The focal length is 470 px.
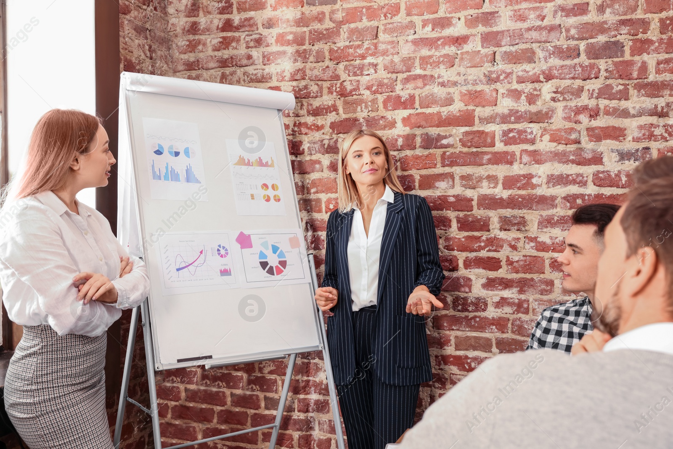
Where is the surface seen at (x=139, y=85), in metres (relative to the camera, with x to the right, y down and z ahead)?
(-0.77, -0.55, 1.85)

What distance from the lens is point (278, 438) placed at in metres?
2.34

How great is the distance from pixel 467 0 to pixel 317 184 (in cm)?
106

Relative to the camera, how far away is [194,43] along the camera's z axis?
246 cm

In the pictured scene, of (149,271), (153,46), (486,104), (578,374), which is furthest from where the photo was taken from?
(153,46)

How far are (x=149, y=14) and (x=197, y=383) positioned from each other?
1.89m

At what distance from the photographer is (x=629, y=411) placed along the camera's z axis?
1.61 feet

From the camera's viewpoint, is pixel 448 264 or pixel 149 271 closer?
pixel 149 271

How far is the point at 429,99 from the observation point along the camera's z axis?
2.12 m

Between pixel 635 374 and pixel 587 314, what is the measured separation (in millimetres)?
1078

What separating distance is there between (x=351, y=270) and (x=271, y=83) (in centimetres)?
105

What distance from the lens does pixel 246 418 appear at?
93.3 inches

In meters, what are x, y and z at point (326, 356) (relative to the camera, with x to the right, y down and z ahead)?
(-0.04, 0.54, 1.94)

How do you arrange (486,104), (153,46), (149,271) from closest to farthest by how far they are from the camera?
(149,271)
(486,104)
(153,46)

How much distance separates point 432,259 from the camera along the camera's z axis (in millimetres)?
1889

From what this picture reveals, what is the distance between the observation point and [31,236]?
1320 mm

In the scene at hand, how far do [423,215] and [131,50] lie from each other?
161cm

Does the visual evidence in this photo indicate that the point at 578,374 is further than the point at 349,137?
No

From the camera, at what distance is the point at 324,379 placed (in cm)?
227

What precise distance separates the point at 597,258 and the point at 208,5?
2143mm

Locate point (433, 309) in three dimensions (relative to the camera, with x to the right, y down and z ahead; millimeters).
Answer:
(439, 383, 2133)

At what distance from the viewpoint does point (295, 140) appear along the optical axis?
233 centimetres

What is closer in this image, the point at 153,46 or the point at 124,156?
the point at 124,156
